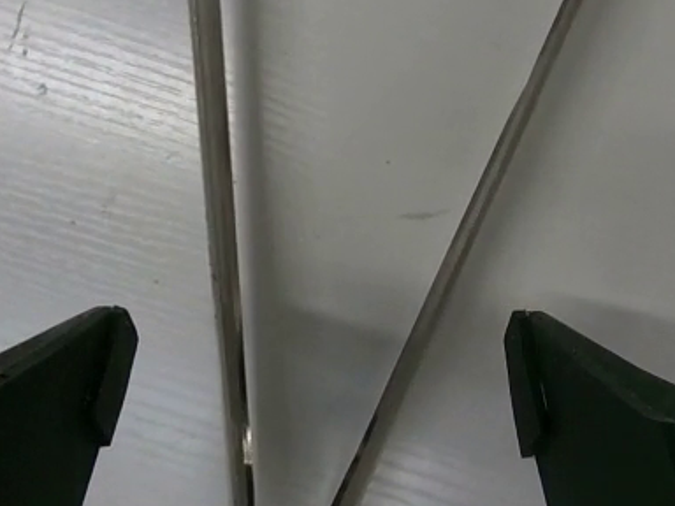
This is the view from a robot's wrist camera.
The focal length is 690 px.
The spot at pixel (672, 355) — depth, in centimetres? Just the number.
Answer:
18.1
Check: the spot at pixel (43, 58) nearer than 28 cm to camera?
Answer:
Yes
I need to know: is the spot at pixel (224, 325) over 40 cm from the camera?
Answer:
No
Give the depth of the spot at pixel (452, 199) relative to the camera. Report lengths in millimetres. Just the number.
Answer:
182
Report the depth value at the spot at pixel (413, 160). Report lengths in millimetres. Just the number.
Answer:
181
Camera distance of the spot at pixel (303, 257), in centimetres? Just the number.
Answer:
18.8
